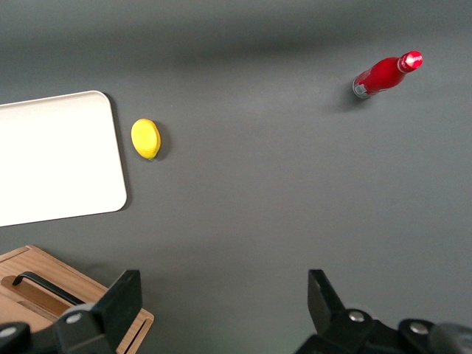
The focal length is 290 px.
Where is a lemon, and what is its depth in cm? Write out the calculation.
Location: (144, 133)
Edge pixels: (138, 120), (153, 156)
Size in the image = √((153 − 138)² + (156 − 120)²) = 39 px
True size ≈ 8.1 cm
Distance from the camera = focal length × true size / size in the image = 290 × 8.1 / 39 = 60.2 cm
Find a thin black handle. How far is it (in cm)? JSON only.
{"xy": [33, 276], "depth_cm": 55.2}
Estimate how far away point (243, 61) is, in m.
0.61
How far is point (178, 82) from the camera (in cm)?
62.0
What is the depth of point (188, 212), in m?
0.65
